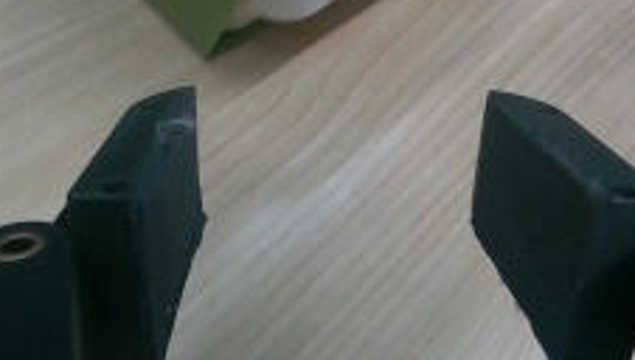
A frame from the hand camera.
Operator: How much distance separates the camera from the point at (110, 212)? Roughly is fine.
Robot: 3 inches
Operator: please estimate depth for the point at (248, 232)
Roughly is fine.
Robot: 8 inches
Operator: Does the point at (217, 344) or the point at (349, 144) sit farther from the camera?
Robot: The point at (349, 144)
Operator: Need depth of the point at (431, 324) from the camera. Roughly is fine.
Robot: 7 inches
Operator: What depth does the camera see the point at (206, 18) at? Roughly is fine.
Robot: 8 inches
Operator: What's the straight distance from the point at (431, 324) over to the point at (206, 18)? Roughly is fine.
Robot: 5 inches
